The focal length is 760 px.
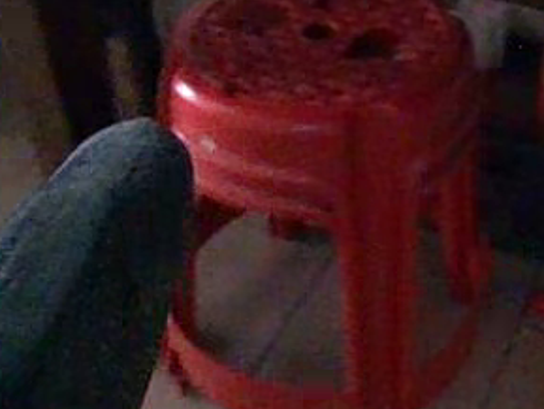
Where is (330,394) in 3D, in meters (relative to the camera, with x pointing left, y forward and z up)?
(-0.064, 0.822, -0.197)

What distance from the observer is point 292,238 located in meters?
1.10

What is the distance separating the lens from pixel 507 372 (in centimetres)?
91.5

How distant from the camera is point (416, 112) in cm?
60.9

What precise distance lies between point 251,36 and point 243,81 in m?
0.07

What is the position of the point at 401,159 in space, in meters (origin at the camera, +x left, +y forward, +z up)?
(-0.107, 0.614, 0.037)

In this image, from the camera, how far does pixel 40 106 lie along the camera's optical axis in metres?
0.73

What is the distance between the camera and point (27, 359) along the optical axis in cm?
6.5

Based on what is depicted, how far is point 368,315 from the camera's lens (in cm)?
70.8

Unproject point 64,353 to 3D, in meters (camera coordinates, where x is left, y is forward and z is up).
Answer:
(0.017, 0.069, -0.012)

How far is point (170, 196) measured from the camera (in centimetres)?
9.5

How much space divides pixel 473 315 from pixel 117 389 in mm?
884

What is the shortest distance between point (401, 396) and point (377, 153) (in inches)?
12.12

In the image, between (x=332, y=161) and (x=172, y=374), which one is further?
(x=172, y=374)

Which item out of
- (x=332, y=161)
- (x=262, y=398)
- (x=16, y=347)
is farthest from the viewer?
(x=262, y=398)

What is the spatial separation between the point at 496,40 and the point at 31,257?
87.8 cm

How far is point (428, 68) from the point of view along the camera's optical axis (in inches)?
24.68

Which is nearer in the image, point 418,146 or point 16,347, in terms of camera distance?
point 16,347

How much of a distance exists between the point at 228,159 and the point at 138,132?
1.798 feet

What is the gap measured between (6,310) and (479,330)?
37.25 inches

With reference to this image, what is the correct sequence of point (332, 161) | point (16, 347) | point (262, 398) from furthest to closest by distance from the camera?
point (262, 398) > point (332, 161) > point (16, 347)

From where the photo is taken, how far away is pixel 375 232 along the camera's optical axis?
64.6 cm
